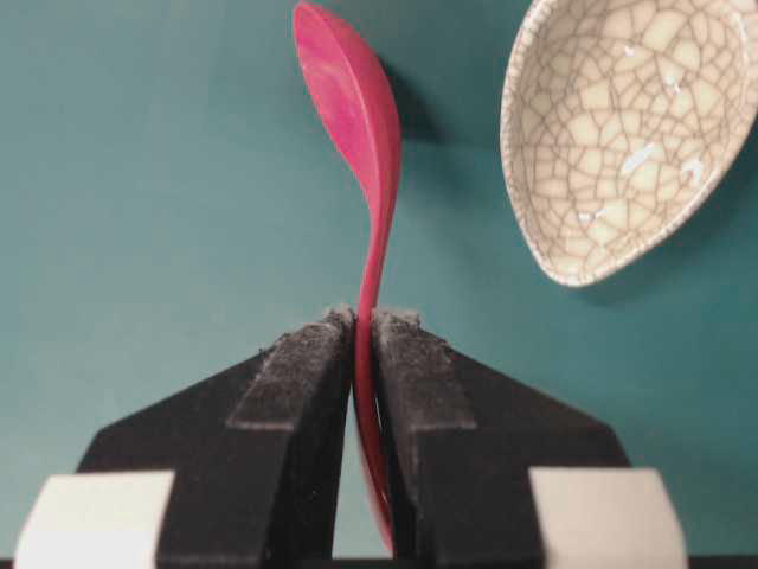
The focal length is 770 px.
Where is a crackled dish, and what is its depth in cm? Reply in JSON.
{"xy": [627, 130], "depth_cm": 21.1}
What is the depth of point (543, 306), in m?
0.23
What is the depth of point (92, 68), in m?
0.23
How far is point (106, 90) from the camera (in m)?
0.23
